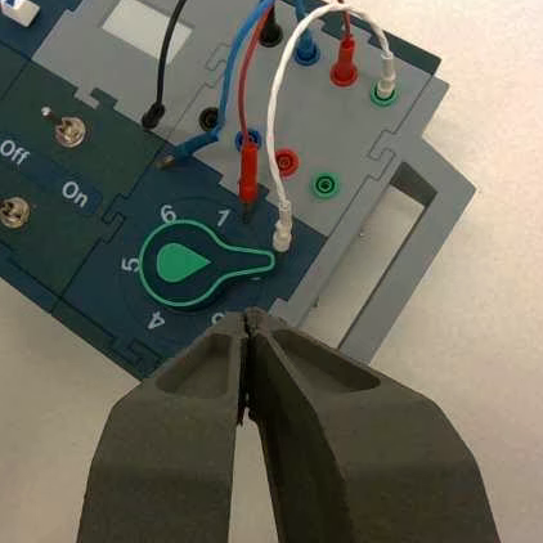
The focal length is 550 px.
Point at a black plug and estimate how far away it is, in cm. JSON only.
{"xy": [153, 115], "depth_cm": 27.2}
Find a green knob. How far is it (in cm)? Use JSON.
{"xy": [185, 264], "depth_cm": 25.6}
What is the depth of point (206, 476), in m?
0.07
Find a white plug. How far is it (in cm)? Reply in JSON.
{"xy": [283, 234], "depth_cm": 24.2}
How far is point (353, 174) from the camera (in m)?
0.27
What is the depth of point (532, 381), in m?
0.32
